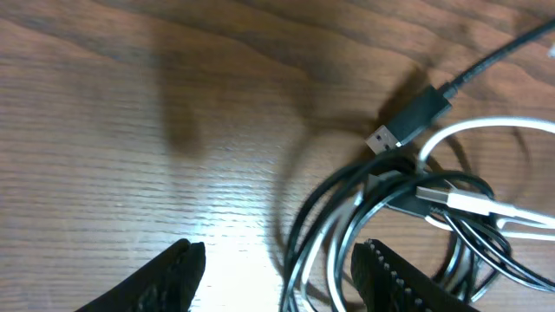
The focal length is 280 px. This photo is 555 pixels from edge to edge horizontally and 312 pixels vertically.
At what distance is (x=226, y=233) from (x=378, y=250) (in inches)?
3.13

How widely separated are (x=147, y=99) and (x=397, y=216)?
5.54 inches

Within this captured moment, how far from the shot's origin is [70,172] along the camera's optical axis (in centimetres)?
12.0

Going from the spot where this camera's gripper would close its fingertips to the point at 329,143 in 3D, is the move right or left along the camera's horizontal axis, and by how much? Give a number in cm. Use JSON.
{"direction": "right", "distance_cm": 2.5}

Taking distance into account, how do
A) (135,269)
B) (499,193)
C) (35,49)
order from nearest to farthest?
(35,49), (135,269), (499,193)

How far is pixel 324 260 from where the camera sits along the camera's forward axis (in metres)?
0.156

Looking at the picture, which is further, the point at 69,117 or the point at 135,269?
the point at 135,269

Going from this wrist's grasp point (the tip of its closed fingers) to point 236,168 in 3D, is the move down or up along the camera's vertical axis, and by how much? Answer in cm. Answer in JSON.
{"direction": "up", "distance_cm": 2.8}

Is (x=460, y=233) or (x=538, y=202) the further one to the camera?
(x=538, y=202)

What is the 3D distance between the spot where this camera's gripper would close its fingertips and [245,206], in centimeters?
4.7

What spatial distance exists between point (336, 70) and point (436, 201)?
7.6cm

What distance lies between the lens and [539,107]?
158 millimetres

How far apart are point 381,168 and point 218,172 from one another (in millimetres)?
80

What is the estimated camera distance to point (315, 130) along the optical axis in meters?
0.136

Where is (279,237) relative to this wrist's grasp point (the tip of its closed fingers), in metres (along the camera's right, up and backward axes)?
(0.001, -0.009, -0.052)

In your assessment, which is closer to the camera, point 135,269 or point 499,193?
point 135,269

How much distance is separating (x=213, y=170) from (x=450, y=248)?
150 millimetres

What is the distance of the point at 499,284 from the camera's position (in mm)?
187

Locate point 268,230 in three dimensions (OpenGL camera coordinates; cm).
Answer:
(-0.6, -3.8, -14.5)

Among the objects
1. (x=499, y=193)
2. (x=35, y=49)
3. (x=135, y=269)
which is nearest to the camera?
(x=35, y=49)

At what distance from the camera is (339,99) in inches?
5.31

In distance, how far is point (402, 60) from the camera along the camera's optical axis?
13.6 cm

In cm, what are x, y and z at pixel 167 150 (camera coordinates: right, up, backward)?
(-5.0, 0.3, -12.6)

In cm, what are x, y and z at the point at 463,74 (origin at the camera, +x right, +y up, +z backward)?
(9.3, 4.1, -14.1)

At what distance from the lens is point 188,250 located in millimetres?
90

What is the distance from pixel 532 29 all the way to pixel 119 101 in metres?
0.205

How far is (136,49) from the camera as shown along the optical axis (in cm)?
11.4
